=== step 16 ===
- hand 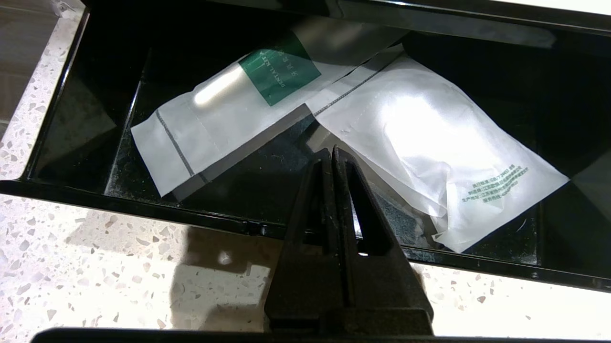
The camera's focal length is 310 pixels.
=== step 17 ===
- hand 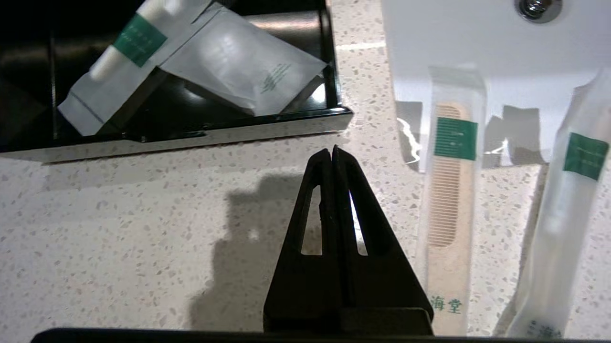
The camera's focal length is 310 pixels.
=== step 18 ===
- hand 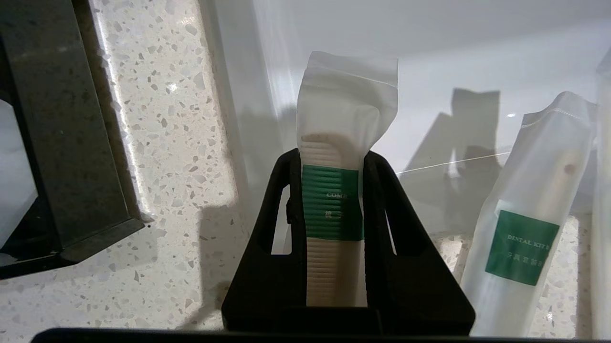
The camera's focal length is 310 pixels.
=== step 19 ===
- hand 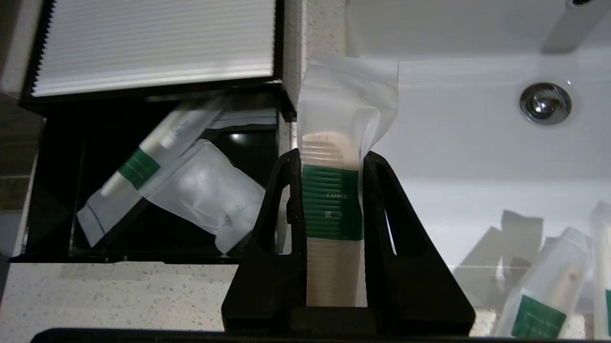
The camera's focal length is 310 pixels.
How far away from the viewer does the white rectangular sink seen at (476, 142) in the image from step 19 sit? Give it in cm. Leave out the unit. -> 37.6
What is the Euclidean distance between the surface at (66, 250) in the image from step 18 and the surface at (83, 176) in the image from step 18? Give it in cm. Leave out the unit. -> 3.0
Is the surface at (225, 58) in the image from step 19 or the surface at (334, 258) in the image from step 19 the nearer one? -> surface at (334, 258) in the image from step 19
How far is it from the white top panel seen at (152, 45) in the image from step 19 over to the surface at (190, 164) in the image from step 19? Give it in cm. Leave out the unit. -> 9.4
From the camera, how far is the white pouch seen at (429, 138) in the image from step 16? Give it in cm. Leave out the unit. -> 12.2
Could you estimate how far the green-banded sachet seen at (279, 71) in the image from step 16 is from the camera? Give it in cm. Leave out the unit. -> 13.8
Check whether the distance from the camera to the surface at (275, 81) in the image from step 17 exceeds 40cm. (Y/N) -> N.
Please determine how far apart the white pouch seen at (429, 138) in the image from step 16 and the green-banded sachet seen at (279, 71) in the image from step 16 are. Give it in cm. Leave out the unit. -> 7.0
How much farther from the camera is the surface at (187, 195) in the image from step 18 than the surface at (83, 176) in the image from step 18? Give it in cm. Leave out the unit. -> 3.3
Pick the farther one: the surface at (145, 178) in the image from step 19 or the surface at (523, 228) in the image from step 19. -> surface at (523, 228) in the image from step 19
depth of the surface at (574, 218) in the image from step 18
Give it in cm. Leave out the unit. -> 14.1
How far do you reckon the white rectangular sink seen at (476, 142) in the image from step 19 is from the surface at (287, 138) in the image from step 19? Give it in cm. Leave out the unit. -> 25.8
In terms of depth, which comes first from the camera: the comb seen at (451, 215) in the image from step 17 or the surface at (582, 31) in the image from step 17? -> comb seen at (451, 215) in the image from step 17
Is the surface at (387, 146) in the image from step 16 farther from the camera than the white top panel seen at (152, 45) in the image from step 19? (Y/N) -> N.
